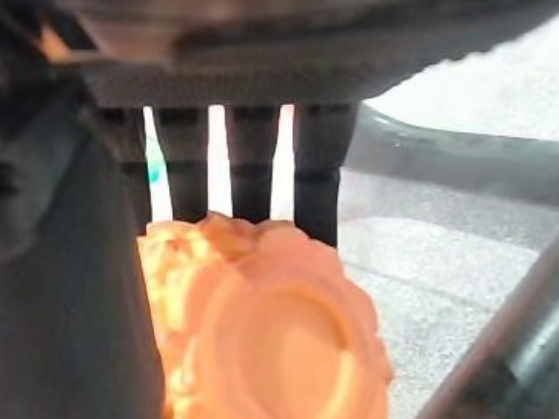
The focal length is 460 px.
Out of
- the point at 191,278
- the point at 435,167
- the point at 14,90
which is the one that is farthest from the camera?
the point at 435,167

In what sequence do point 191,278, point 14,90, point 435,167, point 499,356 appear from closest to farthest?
point 14,90
point 191,278
point 499,356
point 435,167

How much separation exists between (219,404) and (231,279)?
29 millimetres

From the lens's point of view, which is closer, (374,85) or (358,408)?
(374,85)

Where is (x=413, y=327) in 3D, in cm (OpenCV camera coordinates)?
(14.7, 13.2, 54.1)

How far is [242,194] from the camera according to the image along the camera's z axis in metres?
0.13

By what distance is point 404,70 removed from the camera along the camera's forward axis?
6.6 centimetres

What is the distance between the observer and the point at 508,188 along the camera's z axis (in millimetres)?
565

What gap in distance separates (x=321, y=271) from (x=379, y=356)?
32mm

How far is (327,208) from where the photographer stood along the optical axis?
145mm

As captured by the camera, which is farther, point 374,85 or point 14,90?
point 374,85

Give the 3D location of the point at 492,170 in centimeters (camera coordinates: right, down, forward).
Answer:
(23.5, -4.2, 57.3)

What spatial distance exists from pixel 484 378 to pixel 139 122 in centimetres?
13.9

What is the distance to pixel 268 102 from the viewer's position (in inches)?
2.91

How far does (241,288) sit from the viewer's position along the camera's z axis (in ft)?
0.36

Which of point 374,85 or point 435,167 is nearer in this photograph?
point 374,85

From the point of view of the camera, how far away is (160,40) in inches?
2.01

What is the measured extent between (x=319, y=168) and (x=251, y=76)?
0.07 m

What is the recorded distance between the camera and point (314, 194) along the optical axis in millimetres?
140

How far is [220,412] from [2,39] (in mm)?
89

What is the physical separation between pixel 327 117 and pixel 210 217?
0.04 m

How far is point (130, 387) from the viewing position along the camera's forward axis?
0.06m

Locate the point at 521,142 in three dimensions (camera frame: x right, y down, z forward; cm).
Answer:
(24.8, -6.8, 53.9)
